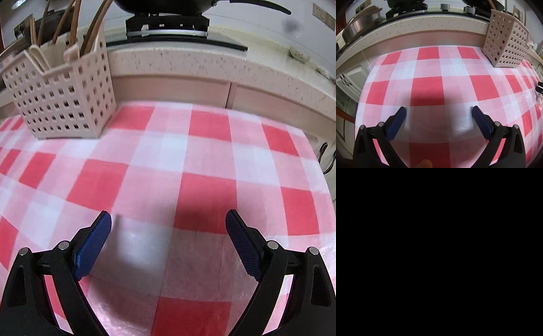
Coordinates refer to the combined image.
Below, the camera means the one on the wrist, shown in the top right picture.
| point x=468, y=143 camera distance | 8.5 cm. |
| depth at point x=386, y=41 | 17.7 cm. |
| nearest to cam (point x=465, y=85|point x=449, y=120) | Point x=449, y=120. |
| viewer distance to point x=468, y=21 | 14.3 cm. |
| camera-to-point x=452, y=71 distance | 16.0 cm. |
